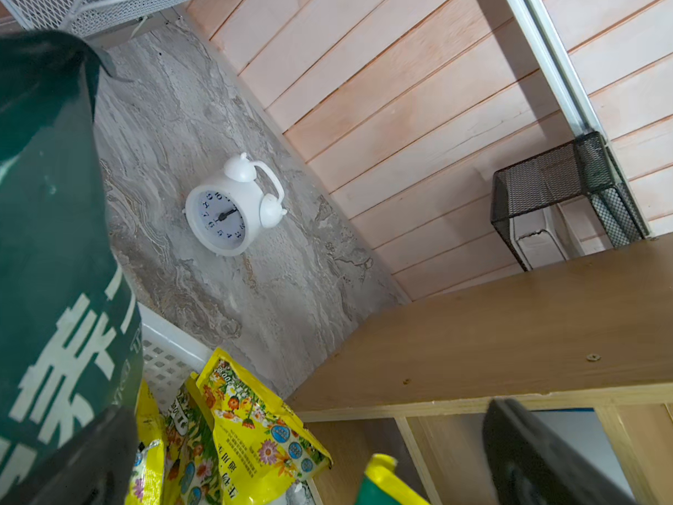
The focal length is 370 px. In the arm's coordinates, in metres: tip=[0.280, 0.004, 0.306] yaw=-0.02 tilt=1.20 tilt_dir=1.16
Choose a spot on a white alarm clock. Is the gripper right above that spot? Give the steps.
White alarm clock: at (229, 207)
Spot straight below the gripper: (31, 444)
Gap right in the image: about 0.101 m
Gap up in the image: about 0.208 m
Image right, in the arm's axes = (cos(yaw), sin(yaw)) = (cos(-0.02), sin(-0.02)) = (1.000, -0.020)
Image up, in the arm's axes = (-sin(yaw), cos(yaw)) = (0.020, 1.000)
Move = gap right * image right + gap up * image up = 0.101 * (1.000, -0.020) + 0.208 * (0.020, 1.000) = (0.105, 0.206) m
Goal = tip + move = (0.280, 0.004) + (0.105, 0.206) = (0.385, 0.210) m
Length of the move = sqrt(0.105^2 + 0.206^2) = 0.231 m
Lined up (within 0.02 m)? 0.231 >= 0.02, so no
